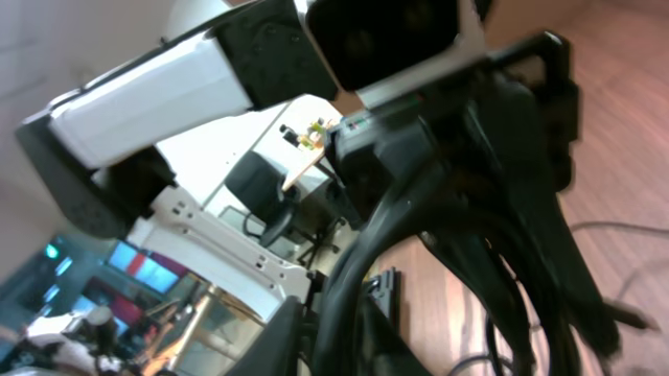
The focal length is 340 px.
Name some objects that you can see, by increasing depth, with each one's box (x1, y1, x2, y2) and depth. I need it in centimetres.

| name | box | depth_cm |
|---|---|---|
| wooden desk | [142, 295, 213, 376] | 132.1 |
| black bottle | [279, 124, 300, 147] | 246.0 |
| black office chair | [225, 151, 339, 268] | 276.6 |

